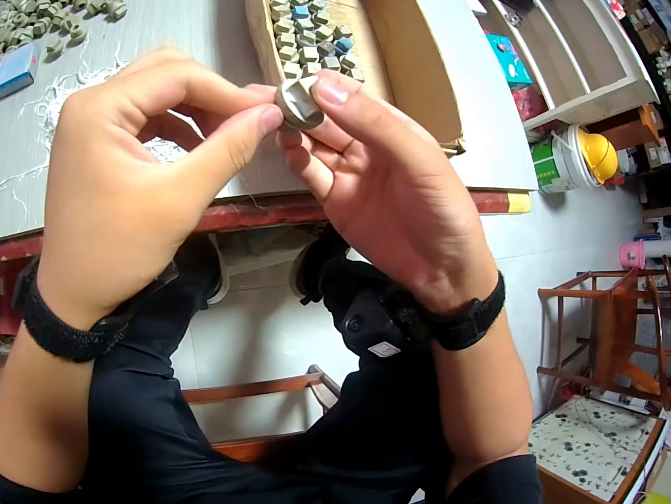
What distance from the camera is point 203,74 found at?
100 mm

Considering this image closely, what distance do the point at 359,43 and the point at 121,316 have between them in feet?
1.43

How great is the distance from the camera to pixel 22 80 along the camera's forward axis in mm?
204

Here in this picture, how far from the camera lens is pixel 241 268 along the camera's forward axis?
2.225 ft

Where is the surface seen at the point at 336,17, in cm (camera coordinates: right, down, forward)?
(2.1, -34.0, 36.9)

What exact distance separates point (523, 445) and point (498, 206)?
1.175 feet

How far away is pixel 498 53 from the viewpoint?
36.46 inches

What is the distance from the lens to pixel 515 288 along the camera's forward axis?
56.10 inches

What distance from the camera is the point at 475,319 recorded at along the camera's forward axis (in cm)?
17.3

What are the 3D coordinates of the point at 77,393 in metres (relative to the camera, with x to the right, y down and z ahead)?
(-0.145, 0.082, 0.123)

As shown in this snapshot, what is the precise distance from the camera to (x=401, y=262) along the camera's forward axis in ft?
0.58

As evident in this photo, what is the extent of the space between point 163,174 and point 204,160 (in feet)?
0.05

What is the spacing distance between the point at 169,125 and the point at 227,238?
20.87 inches

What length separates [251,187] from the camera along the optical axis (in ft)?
1.03

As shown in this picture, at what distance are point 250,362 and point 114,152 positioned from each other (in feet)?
3.04

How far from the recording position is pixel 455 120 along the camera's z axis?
11.93 inches

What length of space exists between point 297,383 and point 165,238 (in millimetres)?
853

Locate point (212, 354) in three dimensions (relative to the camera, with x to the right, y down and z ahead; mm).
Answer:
(-358, 306, 858)
